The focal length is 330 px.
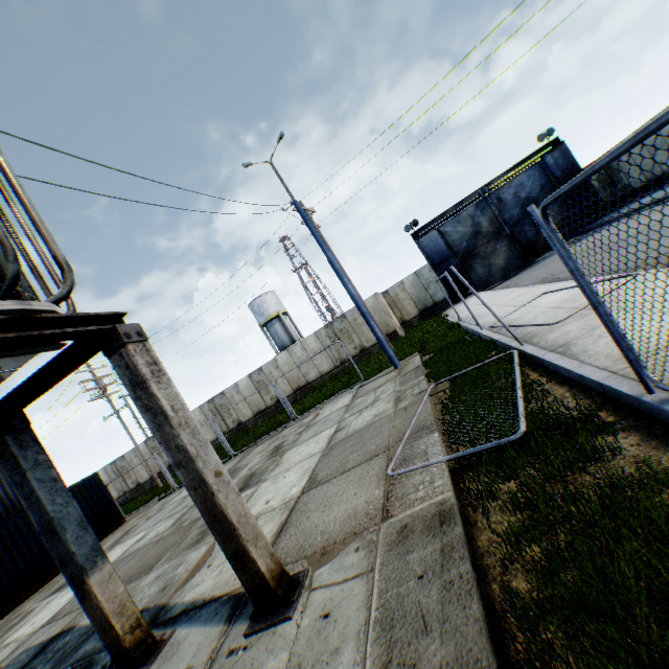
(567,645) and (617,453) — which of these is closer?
(567,645)

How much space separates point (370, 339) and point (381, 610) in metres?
20.1

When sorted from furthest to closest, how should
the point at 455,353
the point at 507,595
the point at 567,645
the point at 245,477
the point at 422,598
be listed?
the point at 245,477 → the point at 455,353 → the point at 422,598 → the point at 507,595 → the point at 567,645

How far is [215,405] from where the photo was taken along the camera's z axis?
2555 centimetres

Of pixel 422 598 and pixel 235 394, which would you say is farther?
pixel 235 394

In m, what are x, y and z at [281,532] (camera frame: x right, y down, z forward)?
(-0.83, 3.11, 5.25)

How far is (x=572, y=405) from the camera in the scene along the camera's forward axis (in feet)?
14.0

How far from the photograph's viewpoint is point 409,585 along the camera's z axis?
2.83 m

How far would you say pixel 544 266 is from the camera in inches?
702

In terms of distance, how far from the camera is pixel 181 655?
376cm

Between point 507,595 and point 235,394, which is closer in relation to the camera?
point 507,595

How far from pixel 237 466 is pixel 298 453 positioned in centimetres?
503

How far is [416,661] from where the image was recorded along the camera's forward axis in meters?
2.21

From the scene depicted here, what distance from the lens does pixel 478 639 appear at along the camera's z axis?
2117mm

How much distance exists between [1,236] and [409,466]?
16.7 feet

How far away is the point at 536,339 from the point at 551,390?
2245mm

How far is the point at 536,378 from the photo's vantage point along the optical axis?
5.57m

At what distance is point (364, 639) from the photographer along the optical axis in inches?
102

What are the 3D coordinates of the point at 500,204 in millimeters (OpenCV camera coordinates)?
(11516, -9046, 23250)

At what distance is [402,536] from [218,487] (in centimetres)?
200

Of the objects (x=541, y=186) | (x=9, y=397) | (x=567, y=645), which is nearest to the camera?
(x=567, y=645)

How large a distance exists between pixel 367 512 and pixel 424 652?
6.91 feet

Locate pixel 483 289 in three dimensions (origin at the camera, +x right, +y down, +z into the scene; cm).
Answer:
(1068, -326, 2398)
